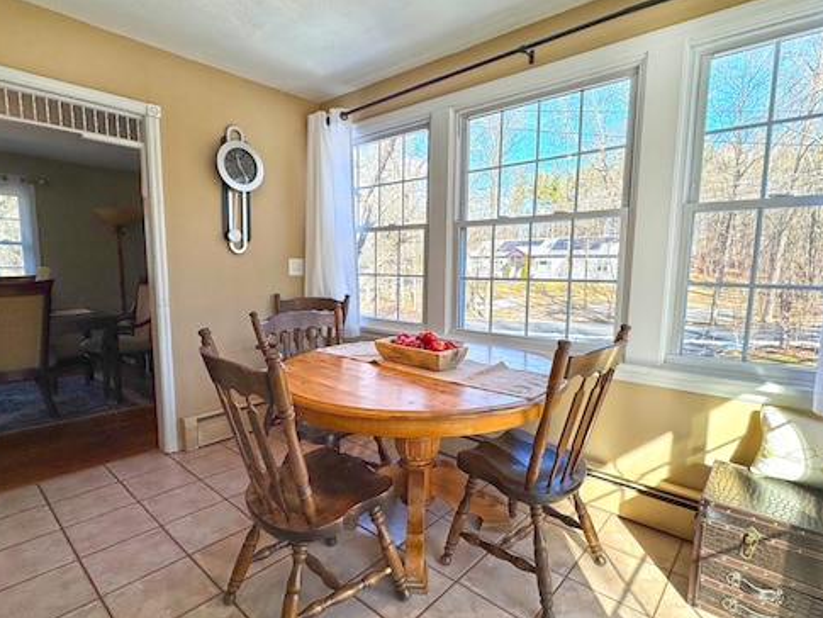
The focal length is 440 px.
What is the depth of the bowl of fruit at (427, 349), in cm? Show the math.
Opposite edges: (376, 339), (463, 359)
Actual size ≈ 37.2 cm
Size in pixels = sqrt((463 - 376)^2 + (359 - 339)^2) = 89 px
Depth = focal length * actual size / size in pixels = 440 * 37.2 / 89 = 183.9 cm
